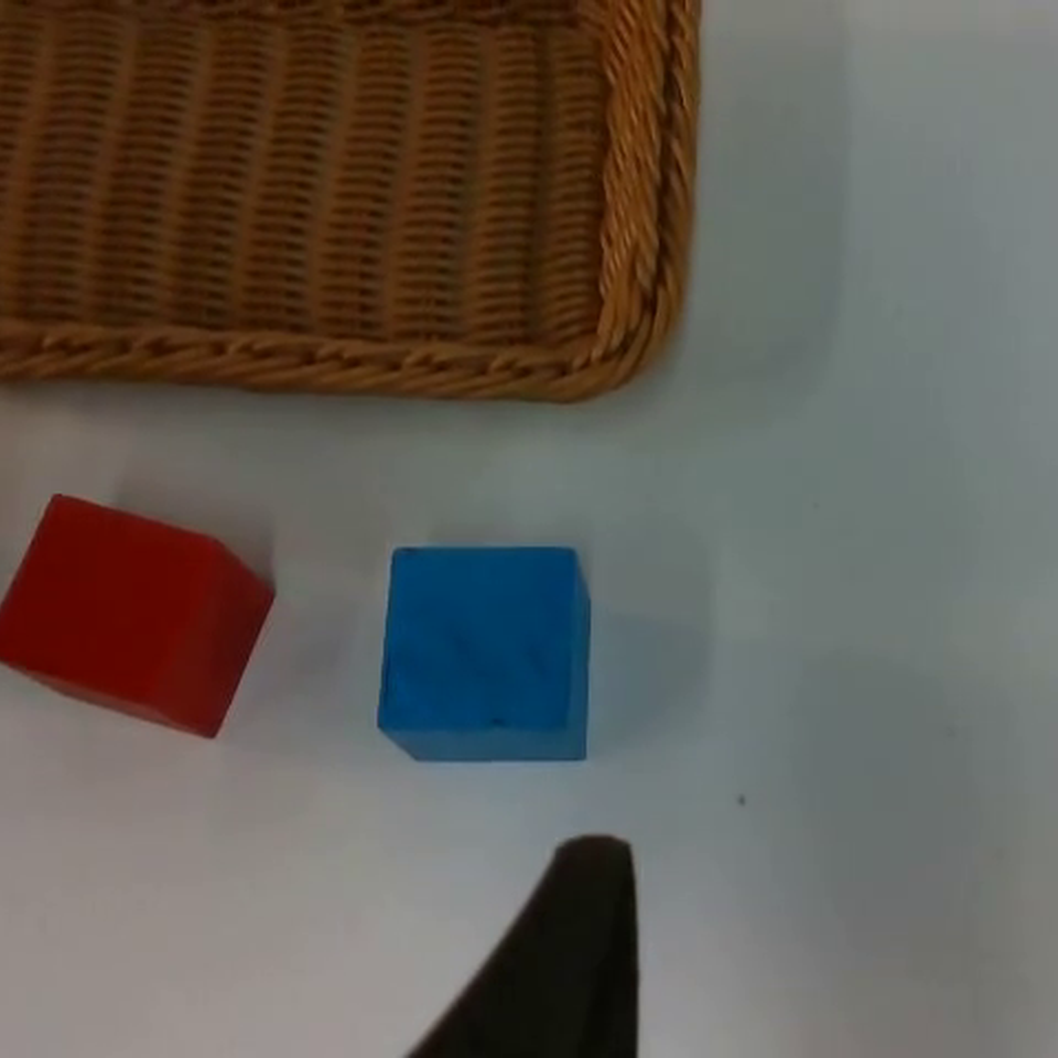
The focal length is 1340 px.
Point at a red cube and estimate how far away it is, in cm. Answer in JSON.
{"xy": [128, 611], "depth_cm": 35.6}
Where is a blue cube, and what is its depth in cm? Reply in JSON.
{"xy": [486, 653], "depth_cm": 34.7}
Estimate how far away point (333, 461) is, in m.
0.422
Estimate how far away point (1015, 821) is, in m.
0.380
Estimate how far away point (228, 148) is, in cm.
44.5
